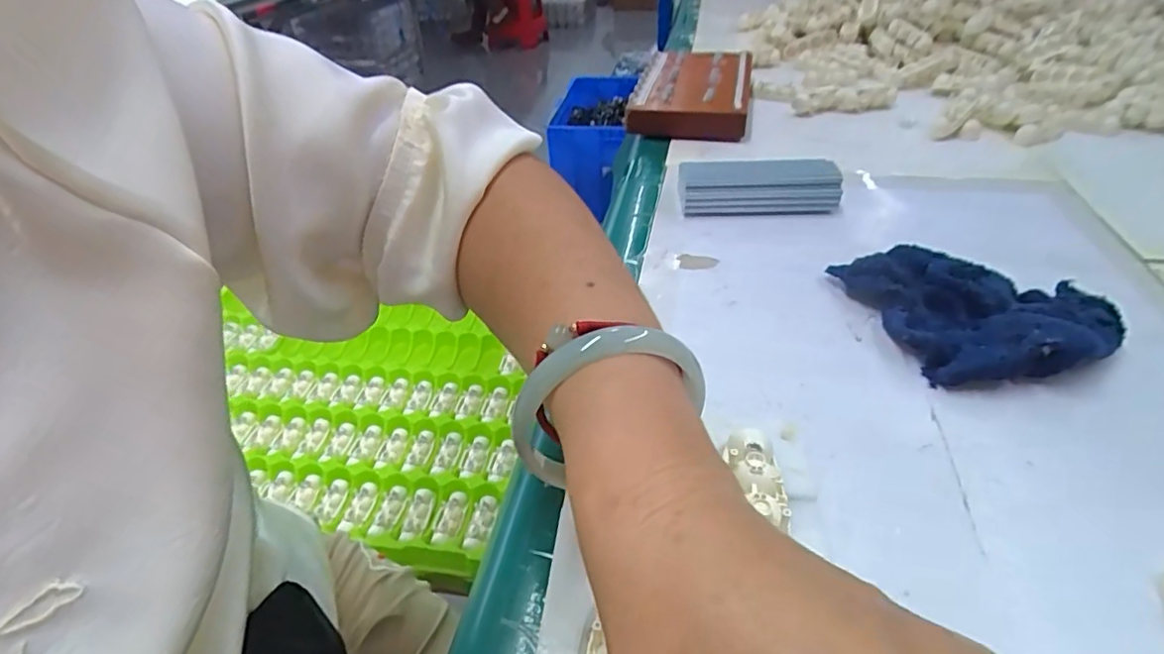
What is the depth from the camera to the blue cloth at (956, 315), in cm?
33.4
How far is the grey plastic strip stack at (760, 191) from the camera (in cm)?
46.0
